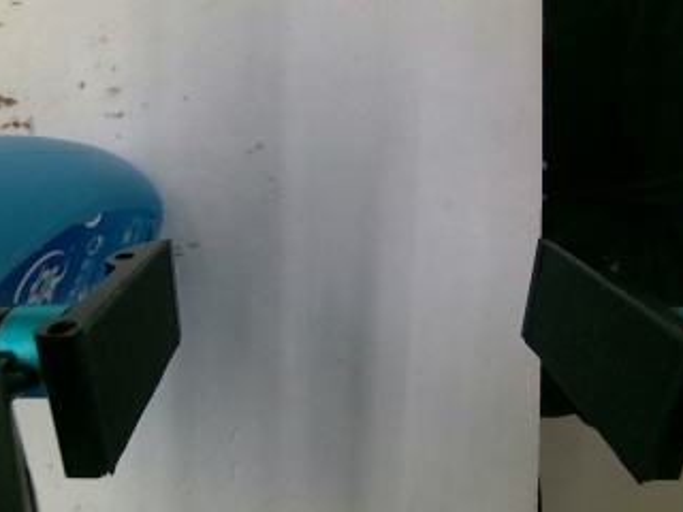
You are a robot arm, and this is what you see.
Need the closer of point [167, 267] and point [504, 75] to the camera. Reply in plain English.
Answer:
Of point [167, 267] and point [504, 75], nearest the camera position is point [167, 267].
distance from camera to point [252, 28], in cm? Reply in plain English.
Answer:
Measured from the camera, point [252, 28] is 19.0cm away.
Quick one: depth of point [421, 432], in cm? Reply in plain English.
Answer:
The camera is separated from point [421, 432] by 21.4cm.
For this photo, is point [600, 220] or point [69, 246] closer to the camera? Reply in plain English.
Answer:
Point [600, 220] and point [69, 246] differ in depth, and the closer of them is point [69, 246].
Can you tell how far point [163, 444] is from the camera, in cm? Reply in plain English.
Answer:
From where the picture was taken, point [163, 444] is about 21.6cm away.
